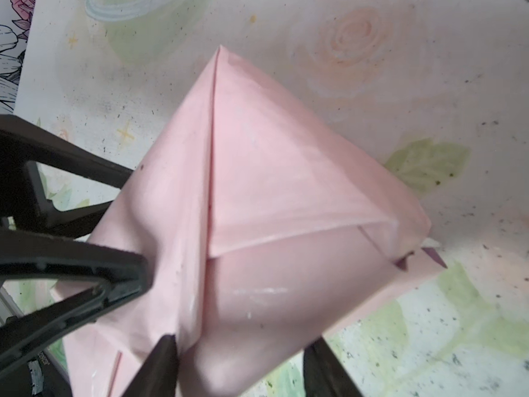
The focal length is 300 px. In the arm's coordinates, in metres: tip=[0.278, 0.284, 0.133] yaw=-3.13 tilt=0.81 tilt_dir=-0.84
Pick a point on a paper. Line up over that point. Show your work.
Paper: pixel (272, 225)
Going straight down, the gripper lands at: (238, 352)
Error right in the picture ≈ 0.017 m
Error up in the picture ≈ 0.037 m
Picture right, in the arm's axes = (cos(yaw), sin(yaw)) = (cos(-3.13), sin(-3.13)) = (-1.000, -0.012)
Picture up, in the arm's axes = (-sin(yaw), cos(yaw)) = (0.012, -1.000)
Move = error right * picture right + error up * picture up = 0.017 * (-1.000, -0.012) + 0.037 * (0.012, -1.000) = (-0.017, -0.037) m
Target = tip + move = (0.278, 0.284) + (-0.017, -0.037) = (0.261, 0.247) m
Length of the move = sqrt((-0.017)^2 + (-0.037)^2) = 0.041 m
Lined up before moving (within 0.02 m)? 0.041 >= 0.02, so no
